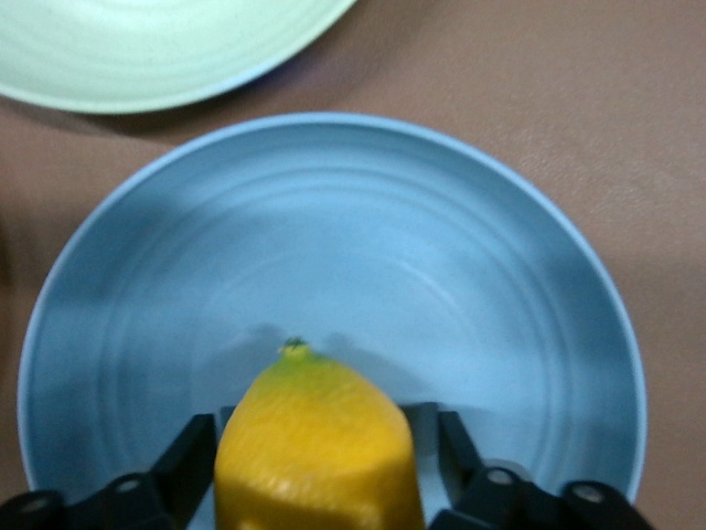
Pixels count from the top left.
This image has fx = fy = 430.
Looking at this frame, how far are the fingertips from the lemon at (317,452)? Measure in m. Reply in plain English.
=> Distance from the fingertips to the lemon at (317,452): 0.057 metres.
